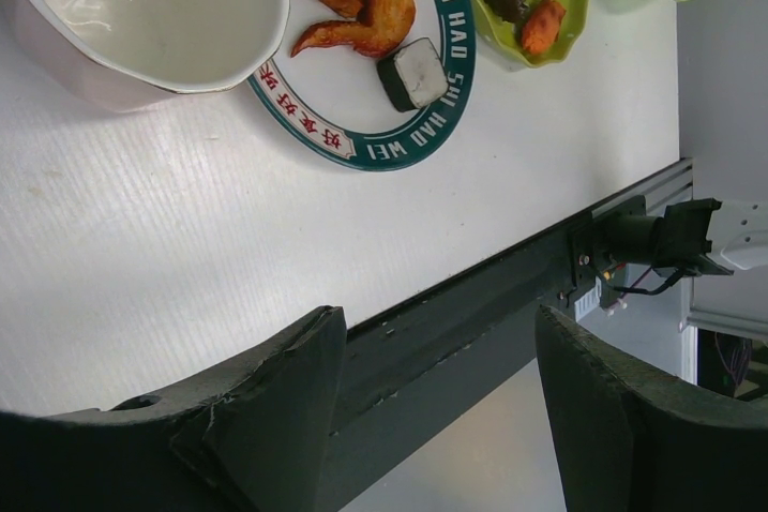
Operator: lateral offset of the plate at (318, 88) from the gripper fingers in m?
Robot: 0.082 m left.
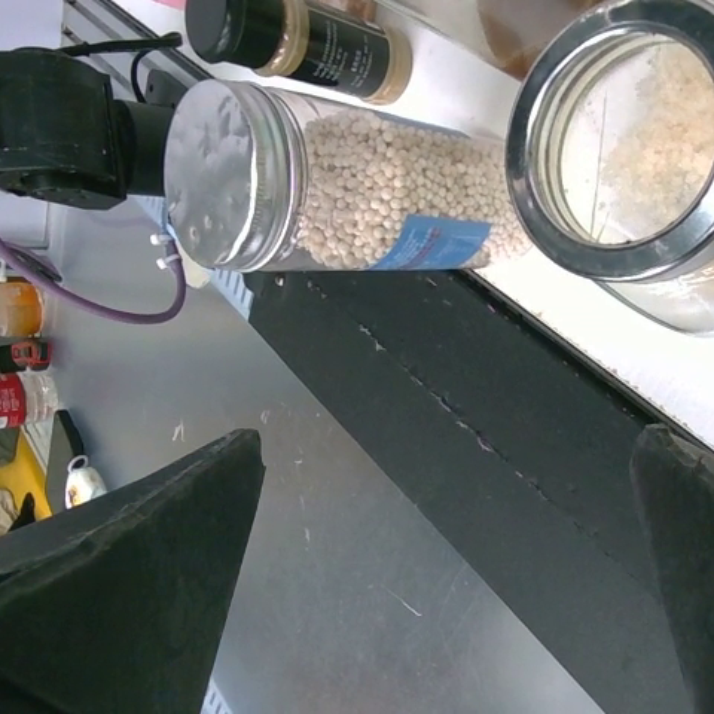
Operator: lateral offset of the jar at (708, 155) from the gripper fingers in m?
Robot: 0.059 m right.
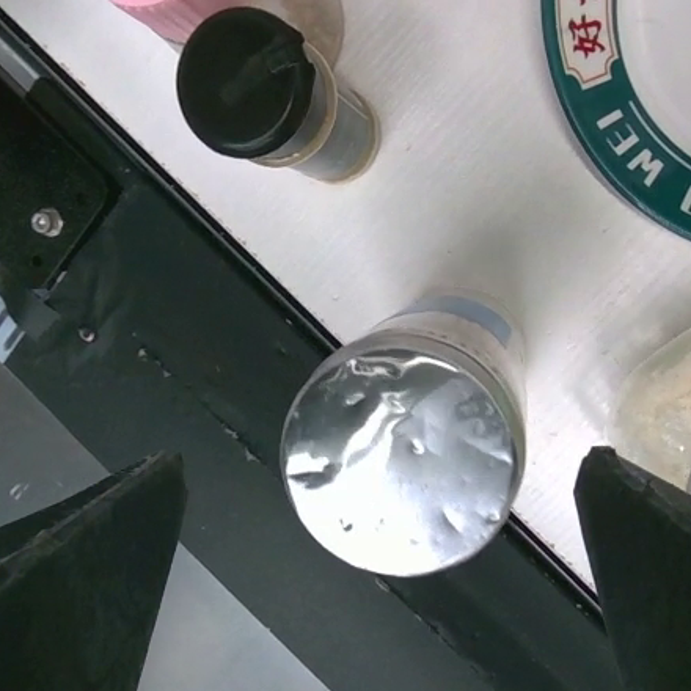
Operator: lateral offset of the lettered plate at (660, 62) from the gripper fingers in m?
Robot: 0.106 m right.
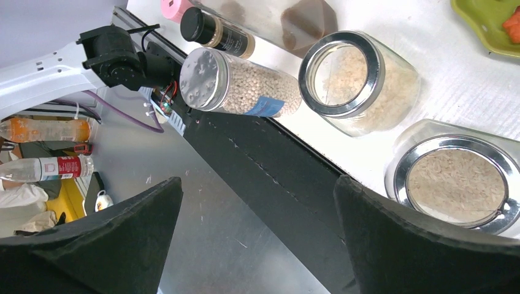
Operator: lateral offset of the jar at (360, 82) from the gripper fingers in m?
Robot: 0.078 m right.
